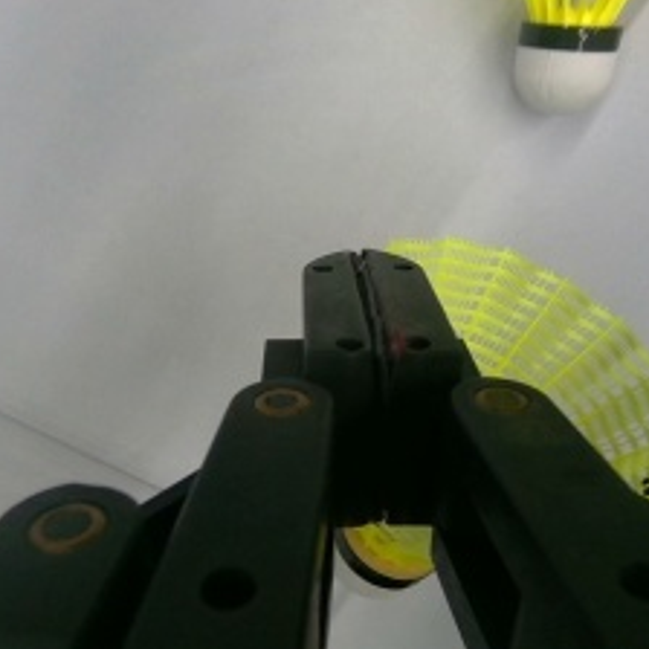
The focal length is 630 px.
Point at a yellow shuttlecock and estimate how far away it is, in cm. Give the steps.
Pixel: (569, 30)
Endpoints: (521, 44), (615, 60)
Size in pixels = √((615 − 521)² + (60 − 44)²) = 95 px
Real size ≈ 2.5 cm
Distance from the camera = focal length × real size ÷ size in pixels = 630 × 2.5 ÷ 95 = 16.6 cm
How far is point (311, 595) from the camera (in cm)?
5.3
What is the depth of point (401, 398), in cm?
8.8
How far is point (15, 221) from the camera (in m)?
0.186
